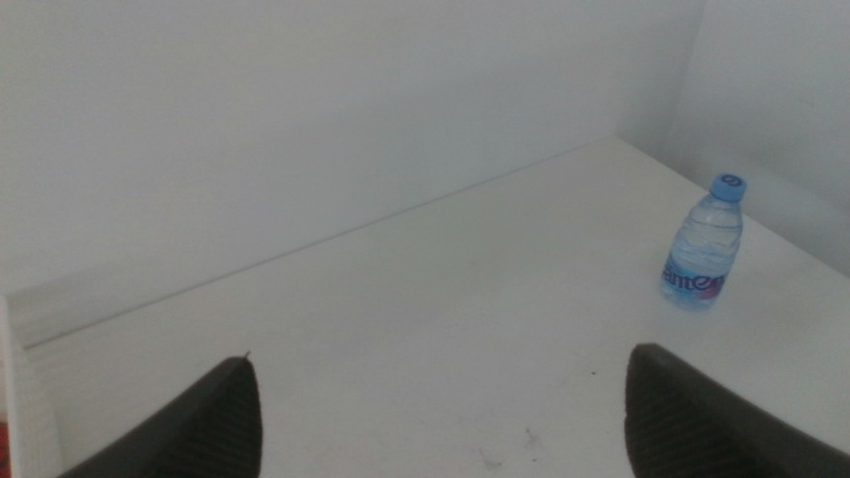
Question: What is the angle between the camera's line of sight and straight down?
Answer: Approximately 49 degrees

